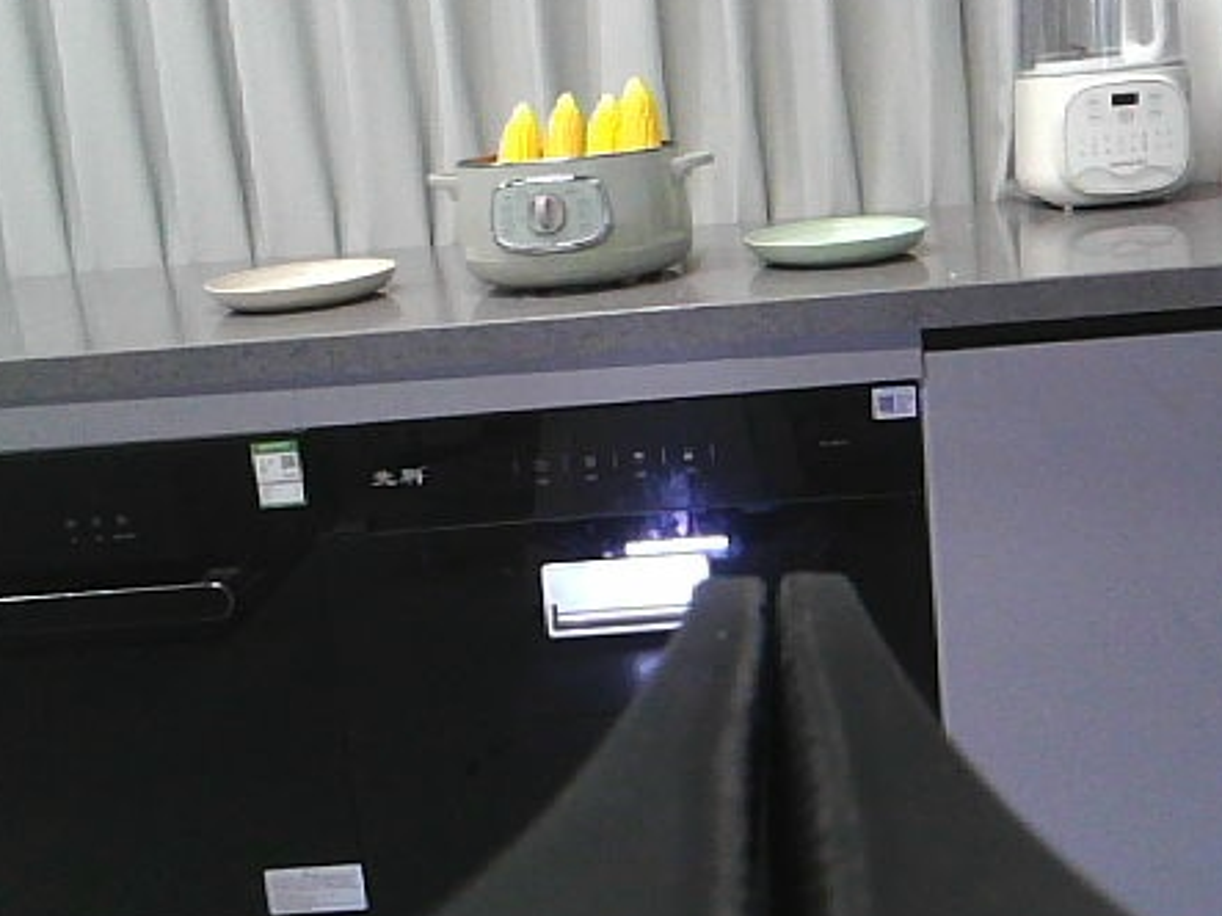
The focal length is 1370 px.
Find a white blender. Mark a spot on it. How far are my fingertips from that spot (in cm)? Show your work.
Where the fingertips would meet: pixel (777, 676), depth ≈ 12.0 cm
White blender: pixel (1102, 122), depth ≈ 163.7 cm
Ahead = object depth − fingertip depth = 163.7 − 12.0 = 151.7 cm
Right of the fingertips ≈ 38.7 cm
Down from the fingertips ≈ -28.1 cm
Distance = √(ahead² + right² + down²) = √(151.7² + 38.7² + (-28.1)²) = 159.1 cm
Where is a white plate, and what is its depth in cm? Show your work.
Position in the image: (826, 241)
Opposite edges: (749, 246), (919, 235)
Apparent span = √((919 − 749)² + (246 − 235)²) = 170 px
Real span ≈ 18.0 cm
Distance = focal length × real span / apparent span = 1370 × 18.0 / 170 = 145.1 cm
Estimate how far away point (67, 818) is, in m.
1.388
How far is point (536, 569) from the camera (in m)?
1.328
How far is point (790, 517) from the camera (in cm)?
131.2
